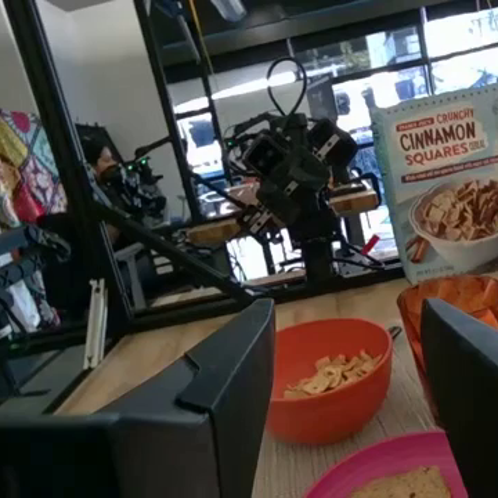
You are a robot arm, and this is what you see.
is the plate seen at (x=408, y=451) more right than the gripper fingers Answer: yes
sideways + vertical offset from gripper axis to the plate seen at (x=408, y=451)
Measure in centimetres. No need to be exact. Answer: 6 right / 21 down
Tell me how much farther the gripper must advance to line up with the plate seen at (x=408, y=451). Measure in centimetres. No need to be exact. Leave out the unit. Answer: 17
